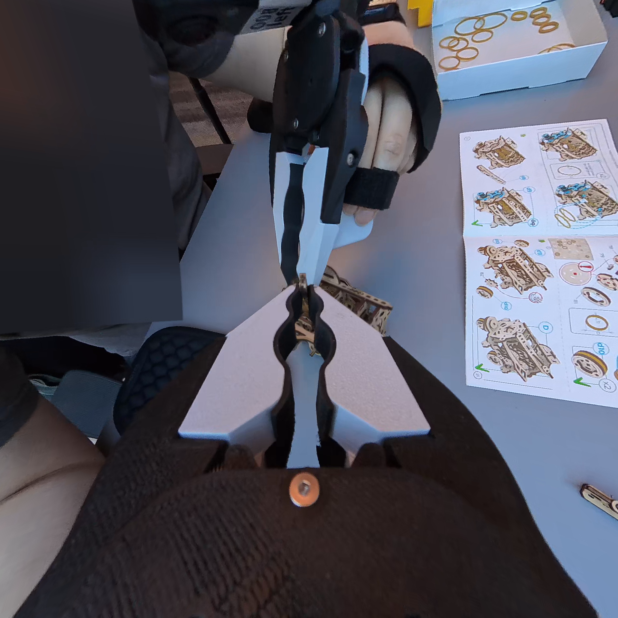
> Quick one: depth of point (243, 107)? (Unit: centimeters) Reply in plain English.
Close to 181.3 cm.
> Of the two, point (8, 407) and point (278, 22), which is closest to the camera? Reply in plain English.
That's point (278, 22).
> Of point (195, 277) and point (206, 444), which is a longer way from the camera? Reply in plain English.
Point (195, 277) is the farther one.
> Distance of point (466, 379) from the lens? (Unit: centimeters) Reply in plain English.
Looks like 22.1 cm.
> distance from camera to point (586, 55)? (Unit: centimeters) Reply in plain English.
The depth is 28.9 cm.
